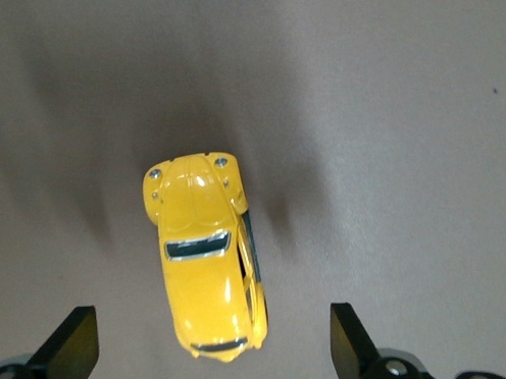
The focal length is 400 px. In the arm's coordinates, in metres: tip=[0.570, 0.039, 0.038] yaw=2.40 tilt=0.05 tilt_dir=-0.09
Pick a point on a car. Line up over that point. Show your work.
Car: pixel (204, 256)
Going straight down, the gripper lands at: (215, 307)
Gap right in the picture ≈ -0.005 m
Gap up in the picture ≈ 0.023 m
Picture right, in the arm's axes = (cos(yaw), sin(yaw)) = (cos(2.40), sin(2.40)) = (-0.737, 0.675)
Picture up, in the arm's axes = (-sin(yaw), cos(yaw)) = (-0.675, -0.737)
Move = gap right × picture right + gap up × picture up = -0.005 × (-0.737, 0.675) + 0.023 × (-0.675, -0.737) = (-0.012, -0.020) m
Goal = tip + move = (0.570, 0.039) + (-0.012, -0.020) = (0.558, 0.019) m
Length of the move = √((-0.012)² + (-0.020)²) = 0.023 m
Already lined up (within 0.02 m)? 0.023 ≥ 0.02, so no
